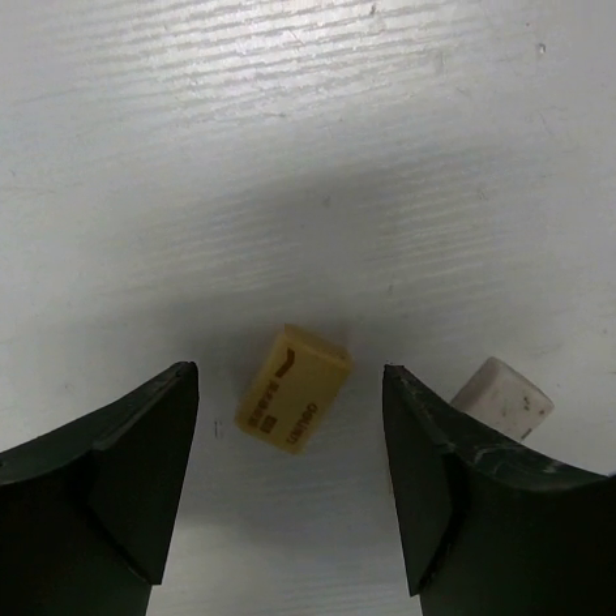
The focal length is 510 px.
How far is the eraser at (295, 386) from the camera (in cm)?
14.8
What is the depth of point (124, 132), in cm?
13.3
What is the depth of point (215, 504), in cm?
17.3
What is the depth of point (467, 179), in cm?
13.7
